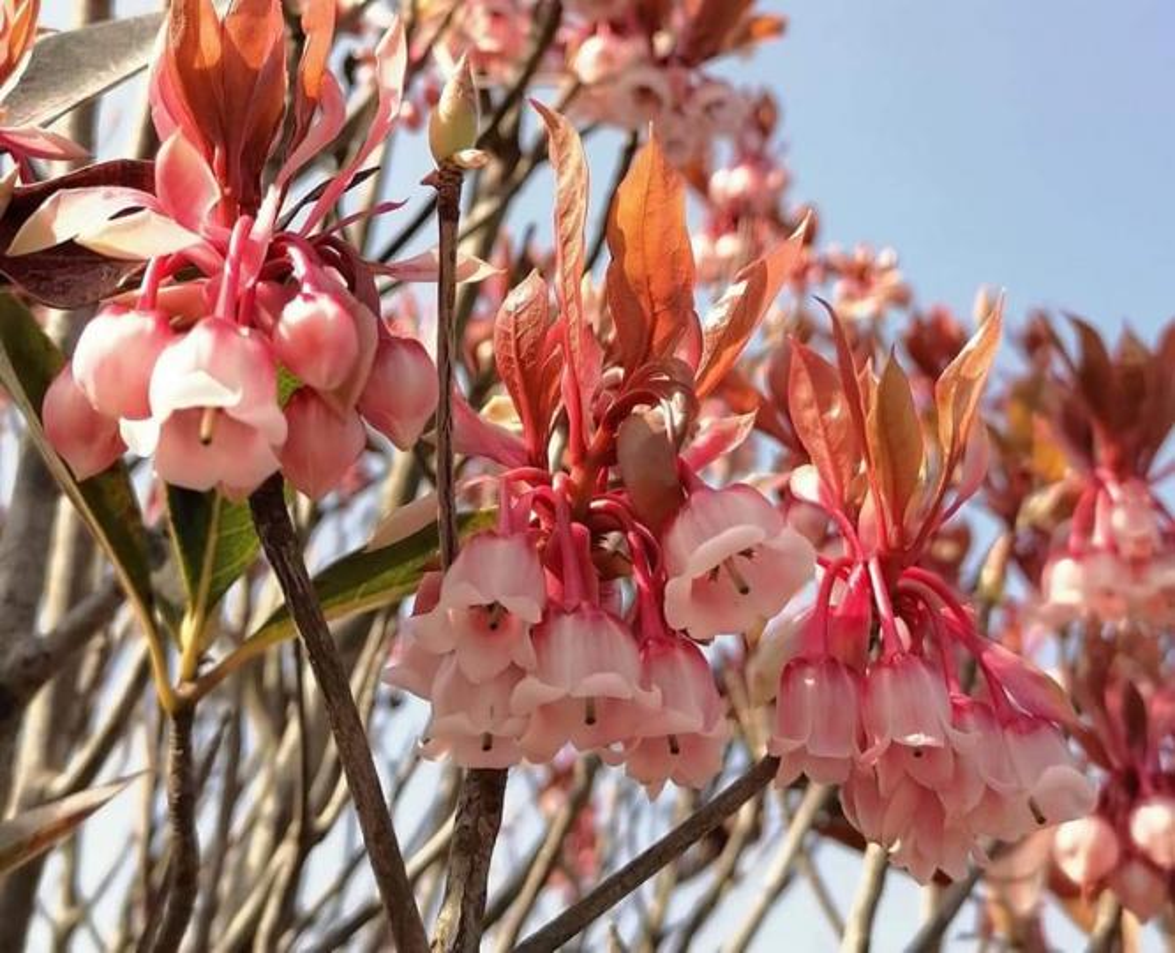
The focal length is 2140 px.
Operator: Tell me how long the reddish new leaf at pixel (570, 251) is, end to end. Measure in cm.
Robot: 2
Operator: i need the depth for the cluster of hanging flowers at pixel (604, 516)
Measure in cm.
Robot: 16
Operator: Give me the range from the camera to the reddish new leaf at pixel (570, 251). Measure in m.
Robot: 0.16
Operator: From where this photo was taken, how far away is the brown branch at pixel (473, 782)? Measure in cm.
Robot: 16
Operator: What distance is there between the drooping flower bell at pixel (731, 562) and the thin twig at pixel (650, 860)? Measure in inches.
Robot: 1
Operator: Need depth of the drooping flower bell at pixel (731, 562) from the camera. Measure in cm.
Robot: 16
